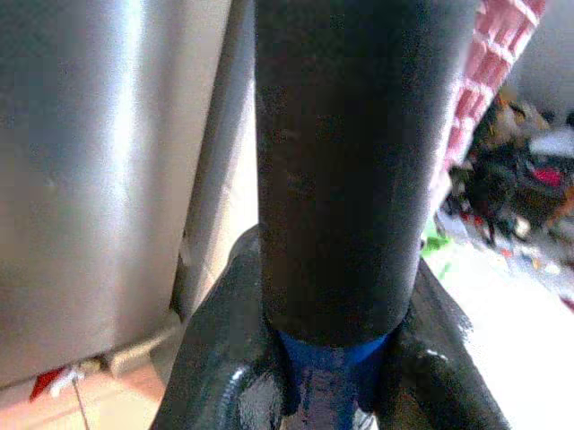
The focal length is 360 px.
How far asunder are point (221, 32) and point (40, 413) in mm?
828

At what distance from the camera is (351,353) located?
6.0 cm

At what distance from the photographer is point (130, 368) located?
86.1 cm

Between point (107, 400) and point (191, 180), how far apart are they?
1.747 feet

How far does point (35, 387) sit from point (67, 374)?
5.9cm

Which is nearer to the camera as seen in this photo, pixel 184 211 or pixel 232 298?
pixel 232 298

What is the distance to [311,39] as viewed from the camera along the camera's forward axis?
5.2 cm

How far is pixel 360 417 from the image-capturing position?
2.84 inches

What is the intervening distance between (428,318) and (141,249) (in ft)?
2.410

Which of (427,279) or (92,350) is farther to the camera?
(92,350)

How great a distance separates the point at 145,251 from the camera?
0.733 meters

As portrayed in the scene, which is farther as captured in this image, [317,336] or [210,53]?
[210,53]

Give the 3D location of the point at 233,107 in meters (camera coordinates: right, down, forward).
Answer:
(-0.100, -0.200, 0.693)

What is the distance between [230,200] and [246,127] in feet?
0.528

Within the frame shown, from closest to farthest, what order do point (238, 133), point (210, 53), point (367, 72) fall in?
point (367, 72) → point (210, 53) → point (238, 133)

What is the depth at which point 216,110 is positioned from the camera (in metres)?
0.674

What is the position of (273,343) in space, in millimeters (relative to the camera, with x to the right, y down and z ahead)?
(-2, 22, 60)

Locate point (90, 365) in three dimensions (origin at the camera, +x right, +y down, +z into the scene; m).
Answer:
(-0.456, 0.361, 0.844)

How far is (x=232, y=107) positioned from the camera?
693 millimetres

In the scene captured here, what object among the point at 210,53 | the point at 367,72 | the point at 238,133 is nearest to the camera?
the point at 367,72

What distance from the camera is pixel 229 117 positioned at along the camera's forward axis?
2.305 ft

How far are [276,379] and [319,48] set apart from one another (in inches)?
2.11

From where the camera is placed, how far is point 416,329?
0.199 feet
